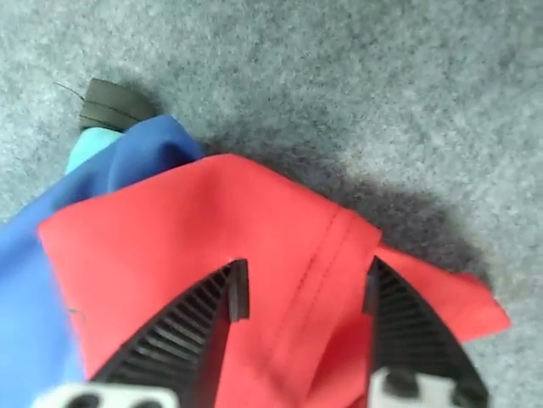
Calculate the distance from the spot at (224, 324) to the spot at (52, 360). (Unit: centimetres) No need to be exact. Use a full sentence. The distance separating the spot at (224, 324) and the spot at (52, 360) is roughly 9 cm.
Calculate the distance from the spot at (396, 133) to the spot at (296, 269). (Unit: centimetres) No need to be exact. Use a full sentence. The distance separating the spot at (396, 133) and the spot at (296, 269) is roughly 8 cm.
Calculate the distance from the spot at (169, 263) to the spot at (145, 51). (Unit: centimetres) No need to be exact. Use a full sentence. The distance separating the spot at (169, 263) and the spot at (145, 51) is roughly 10 cm.
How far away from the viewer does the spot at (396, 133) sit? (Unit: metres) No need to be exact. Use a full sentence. The depth of the spot at (396, 133) is 0.17 m.
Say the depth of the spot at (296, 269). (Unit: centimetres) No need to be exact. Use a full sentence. From the lens, the spot at (296, 269) is about 13 cm away.
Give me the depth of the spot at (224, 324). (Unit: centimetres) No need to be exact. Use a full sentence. The spot at (224, 324) lies at roughly 11 cm from the camera.
